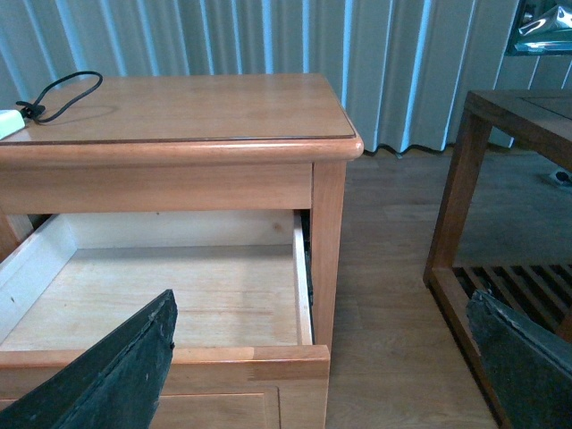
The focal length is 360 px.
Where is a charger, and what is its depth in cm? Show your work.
Pixel: (11, 118)
Opposite edges: (12, 110), (12, 132)
Span in pixels = 132 - 110 = 22 px
True span ~ 2.5 cm
Depth = focal length * true span / span in pixels = 360 * 2.5 / 22 = 40.9 cm
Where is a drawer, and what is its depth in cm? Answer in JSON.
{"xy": [84, 273], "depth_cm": 49.7}
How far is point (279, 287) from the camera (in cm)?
47.2
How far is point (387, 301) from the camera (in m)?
0.86
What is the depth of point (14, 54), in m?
1.34
